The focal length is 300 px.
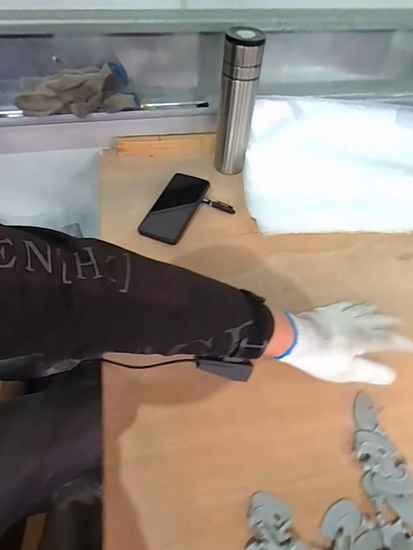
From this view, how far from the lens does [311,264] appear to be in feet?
1.664

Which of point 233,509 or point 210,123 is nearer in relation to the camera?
point 233,509

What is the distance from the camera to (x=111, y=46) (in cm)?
54.1

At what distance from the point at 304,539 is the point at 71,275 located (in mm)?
334

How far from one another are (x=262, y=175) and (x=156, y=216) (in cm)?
32.2

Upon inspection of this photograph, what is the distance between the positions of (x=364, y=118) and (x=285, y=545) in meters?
0.721

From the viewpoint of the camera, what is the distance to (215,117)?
2.166 feet

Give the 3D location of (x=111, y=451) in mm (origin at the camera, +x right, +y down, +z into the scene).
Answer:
(-106, 196, 336)

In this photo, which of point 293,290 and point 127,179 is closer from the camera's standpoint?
point 293,290

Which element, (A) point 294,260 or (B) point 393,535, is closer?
(B) point 393,535

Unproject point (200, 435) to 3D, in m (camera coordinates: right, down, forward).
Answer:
(-0.007, 0.187, 0.354)

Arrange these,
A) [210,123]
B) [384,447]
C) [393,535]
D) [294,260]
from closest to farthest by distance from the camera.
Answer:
1. [393,535]
2. [384,447]
3. [294,260]
4. [210,123]

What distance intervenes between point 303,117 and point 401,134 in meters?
0.220

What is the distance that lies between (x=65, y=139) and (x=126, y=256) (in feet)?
1.656

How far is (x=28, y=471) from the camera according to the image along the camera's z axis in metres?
0.396

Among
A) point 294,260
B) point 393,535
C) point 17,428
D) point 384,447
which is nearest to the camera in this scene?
point 393,535

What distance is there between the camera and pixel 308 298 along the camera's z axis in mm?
463

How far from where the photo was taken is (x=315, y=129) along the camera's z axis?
0.616 m

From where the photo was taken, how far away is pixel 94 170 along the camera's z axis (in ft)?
2.212

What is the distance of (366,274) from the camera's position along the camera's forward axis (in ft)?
1.646

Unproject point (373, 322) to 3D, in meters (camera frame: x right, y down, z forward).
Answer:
(0.221, 0.062, 0.401)

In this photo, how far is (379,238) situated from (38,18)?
0.664 m

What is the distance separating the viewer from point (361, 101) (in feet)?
2.157
